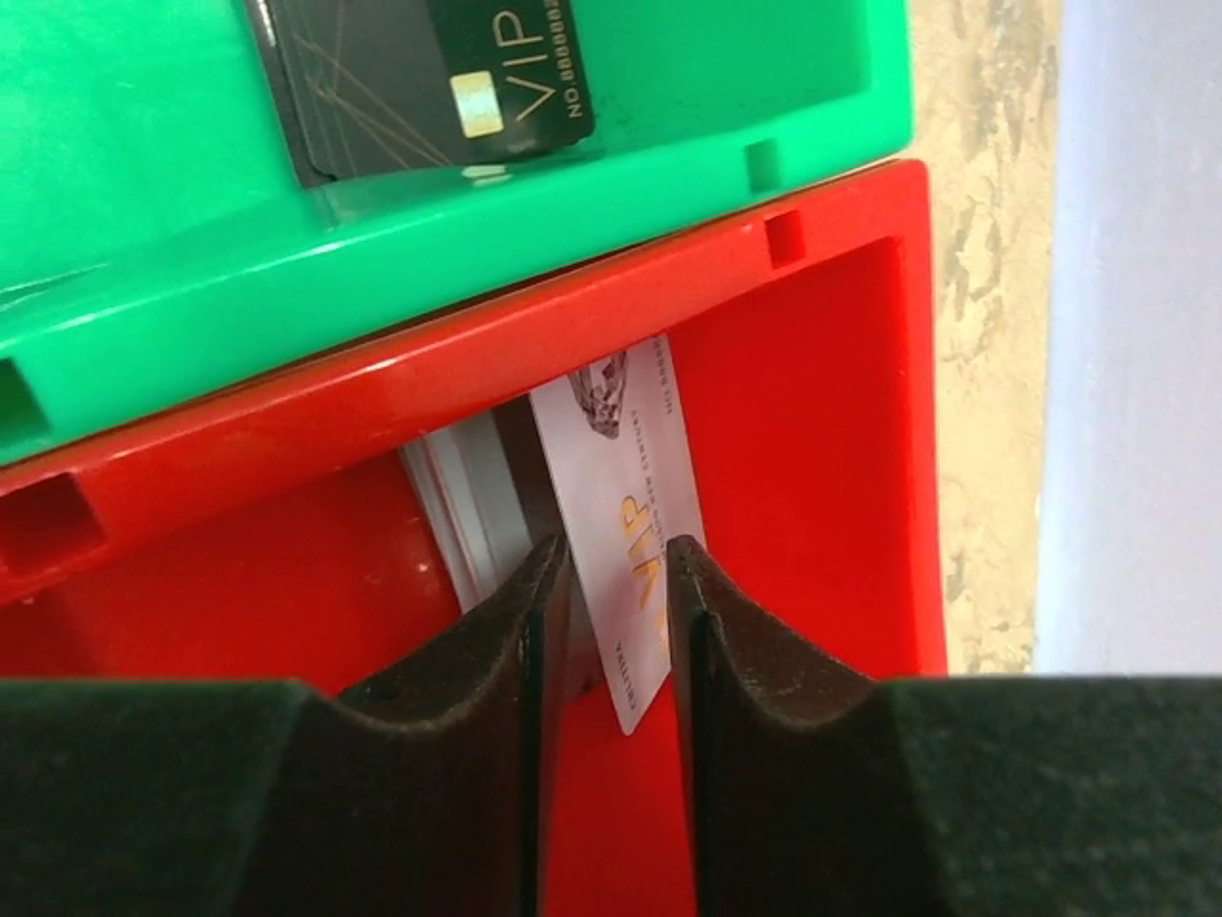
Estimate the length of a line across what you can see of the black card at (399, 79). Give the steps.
True size ≈ 6.0 cm
Edges: (275, 93), (579, 59)
Apparent size = sqrt((579 - 275)^2 + (93 - 59)^2) = 306 px
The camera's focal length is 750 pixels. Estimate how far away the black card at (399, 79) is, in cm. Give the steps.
Depth = focal length * true size / apparent size = 750 * 6.0 / 306 = 14.7 cm
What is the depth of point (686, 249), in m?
0.093
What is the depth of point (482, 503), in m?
0.150
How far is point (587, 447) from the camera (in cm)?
14.5
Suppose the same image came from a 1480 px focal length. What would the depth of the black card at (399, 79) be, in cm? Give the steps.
Depth = focal length * true size / apparent size = 1480 * 6.0 / 306 = 29.0 cm
